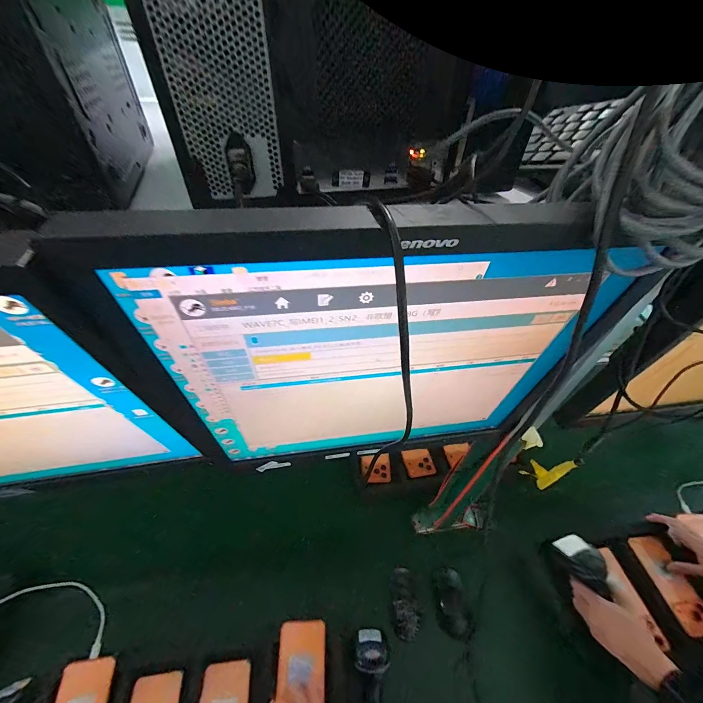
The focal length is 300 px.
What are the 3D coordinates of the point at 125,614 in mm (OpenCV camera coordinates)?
(-403, 469, 539)

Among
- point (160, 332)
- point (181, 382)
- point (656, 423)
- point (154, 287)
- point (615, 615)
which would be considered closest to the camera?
point (154, 287)

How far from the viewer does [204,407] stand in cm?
26.3

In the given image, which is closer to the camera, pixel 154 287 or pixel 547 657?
pixel 154 287

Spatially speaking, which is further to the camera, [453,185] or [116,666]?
[116,666]

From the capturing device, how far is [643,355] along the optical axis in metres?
0.315

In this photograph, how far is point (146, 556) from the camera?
575mm

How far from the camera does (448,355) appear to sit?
0.850 feet

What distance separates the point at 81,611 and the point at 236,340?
0.806m

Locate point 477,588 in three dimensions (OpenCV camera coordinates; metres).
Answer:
(0.273, 0.514, 0.656)

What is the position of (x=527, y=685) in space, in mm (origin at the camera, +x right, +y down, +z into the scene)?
(318, 604, 547)

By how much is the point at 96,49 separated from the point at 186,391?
0.339m

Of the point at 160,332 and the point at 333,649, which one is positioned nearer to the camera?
the point at 160,332

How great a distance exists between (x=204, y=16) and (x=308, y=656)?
2.612 feet

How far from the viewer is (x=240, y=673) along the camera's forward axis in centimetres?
51.2

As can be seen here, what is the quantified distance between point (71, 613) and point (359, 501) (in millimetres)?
618

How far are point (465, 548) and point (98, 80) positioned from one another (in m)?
0.946

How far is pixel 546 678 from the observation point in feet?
1.795

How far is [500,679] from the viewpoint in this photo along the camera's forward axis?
55.7 centimetres

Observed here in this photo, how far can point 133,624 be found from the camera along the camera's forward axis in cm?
53.6

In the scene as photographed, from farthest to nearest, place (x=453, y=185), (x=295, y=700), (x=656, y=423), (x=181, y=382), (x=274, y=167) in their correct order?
(x=656, y=423), (x=295, y=700), (x=453, y=185), (x=274, y=167), (x=181, y=382)

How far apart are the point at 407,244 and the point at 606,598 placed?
758 millimetres

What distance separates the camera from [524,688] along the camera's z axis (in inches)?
21.41
